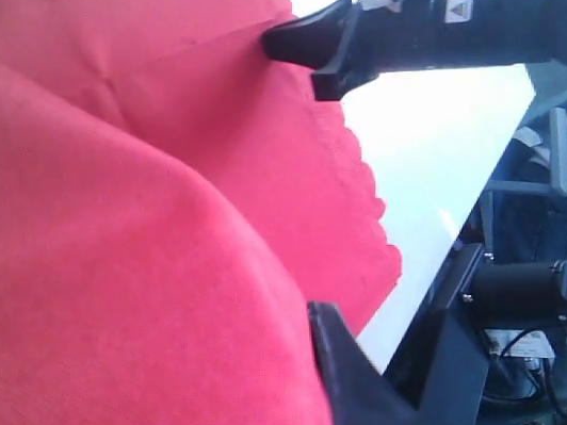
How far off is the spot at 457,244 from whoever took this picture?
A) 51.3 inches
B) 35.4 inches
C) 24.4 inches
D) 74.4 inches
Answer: C) 24.4 inches
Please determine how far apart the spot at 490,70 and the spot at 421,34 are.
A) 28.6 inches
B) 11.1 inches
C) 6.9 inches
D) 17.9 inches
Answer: D) 17.9 inches
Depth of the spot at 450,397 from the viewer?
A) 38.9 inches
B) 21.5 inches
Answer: B) 21.5 inches
